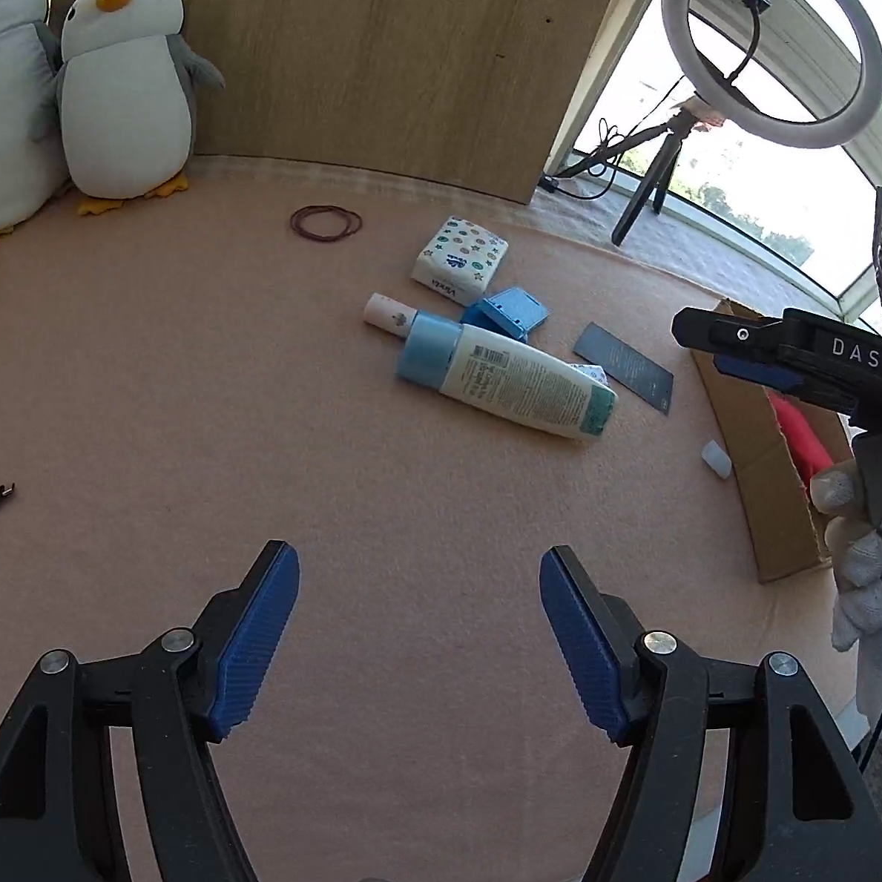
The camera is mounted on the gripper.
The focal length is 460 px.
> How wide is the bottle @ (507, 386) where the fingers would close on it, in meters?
0.047 m
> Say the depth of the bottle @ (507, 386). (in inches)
10.6 in
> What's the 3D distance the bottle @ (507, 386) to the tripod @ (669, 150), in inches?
16.0 in
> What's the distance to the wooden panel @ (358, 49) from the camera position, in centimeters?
30.7 cm
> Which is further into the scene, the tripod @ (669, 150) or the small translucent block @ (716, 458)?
the tripod
